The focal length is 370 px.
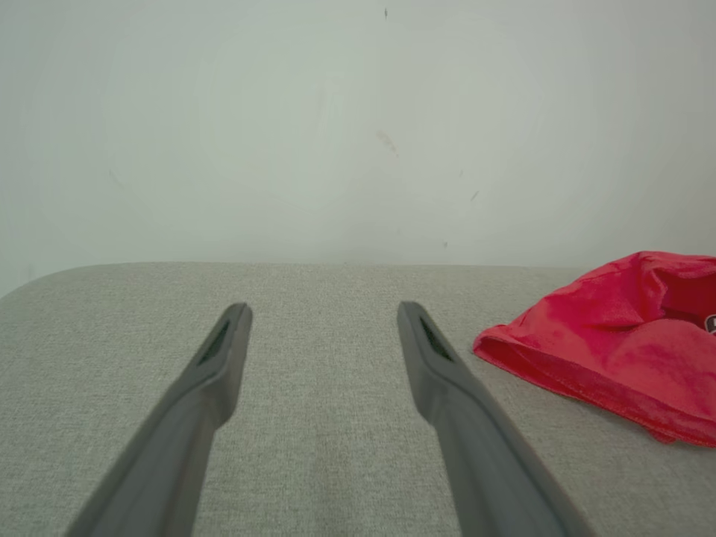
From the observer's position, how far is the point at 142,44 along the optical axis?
1.555 ft

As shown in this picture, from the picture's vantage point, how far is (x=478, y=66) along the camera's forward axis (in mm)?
548

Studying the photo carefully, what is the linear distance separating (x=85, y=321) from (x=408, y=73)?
511 mm

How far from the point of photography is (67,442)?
0.580ft

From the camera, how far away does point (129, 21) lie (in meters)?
0.460

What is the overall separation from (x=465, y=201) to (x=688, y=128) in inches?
14.60

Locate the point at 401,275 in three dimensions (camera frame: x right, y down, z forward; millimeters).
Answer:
(43, 8, 374)

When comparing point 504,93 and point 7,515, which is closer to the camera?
point 7,515

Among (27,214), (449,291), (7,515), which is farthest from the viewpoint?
(27,214)

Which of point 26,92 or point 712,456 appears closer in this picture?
point 712,456

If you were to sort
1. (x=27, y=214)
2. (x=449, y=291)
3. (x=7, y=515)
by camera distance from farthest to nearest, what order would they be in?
1. (x=27, y=214)
2. (x=449, y=291)
3. (x=7, y=515)

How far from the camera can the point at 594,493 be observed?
0.182 m

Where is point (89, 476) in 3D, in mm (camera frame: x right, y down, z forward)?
(-135, 106, 162)

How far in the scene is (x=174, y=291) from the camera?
31.4 cm

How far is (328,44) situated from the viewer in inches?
20.00

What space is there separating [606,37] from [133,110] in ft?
2.260

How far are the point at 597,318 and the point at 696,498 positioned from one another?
137 mm

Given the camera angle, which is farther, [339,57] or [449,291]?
[339,57]

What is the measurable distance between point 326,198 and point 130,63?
34.1 cm

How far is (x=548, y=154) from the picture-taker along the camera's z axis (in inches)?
24.60

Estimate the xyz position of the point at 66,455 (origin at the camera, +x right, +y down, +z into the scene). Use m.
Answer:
(-0.156, 0.100, 0.170)

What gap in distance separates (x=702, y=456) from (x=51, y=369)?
0.402 m

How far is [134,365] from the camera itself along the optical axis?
23.0cm
